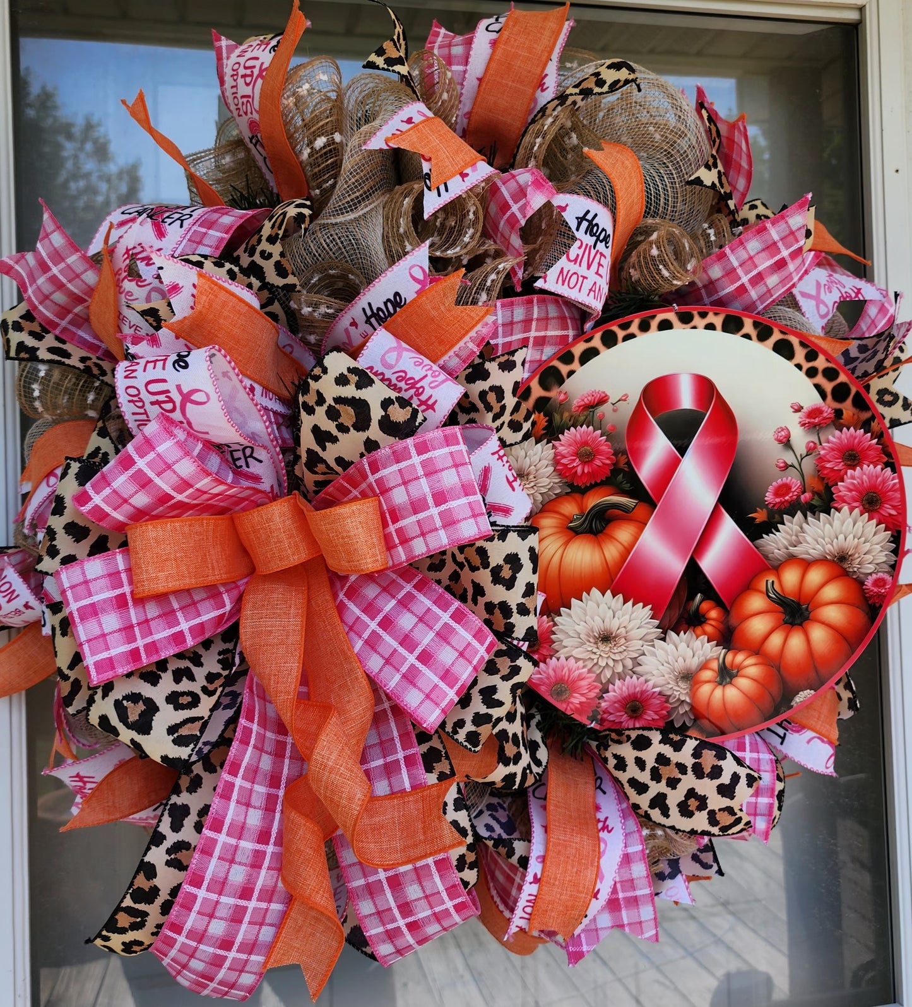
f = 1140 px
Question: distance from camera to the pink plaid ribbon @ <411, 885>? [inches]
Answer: 31.2 inches

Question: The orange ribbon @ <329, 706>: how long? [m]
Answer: 0.311 metres

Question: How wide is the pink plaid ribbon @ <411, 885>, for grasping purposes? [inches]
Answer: 3.0 inches

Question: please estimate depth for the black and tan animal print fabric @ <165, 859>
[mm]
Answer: 771 millimetres

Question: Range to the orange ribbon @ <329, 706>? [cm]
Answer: 72.0 centimetres

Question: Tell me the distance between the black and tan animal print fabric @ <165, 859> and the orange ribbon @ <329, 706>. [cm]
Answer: 17.0 centimetres

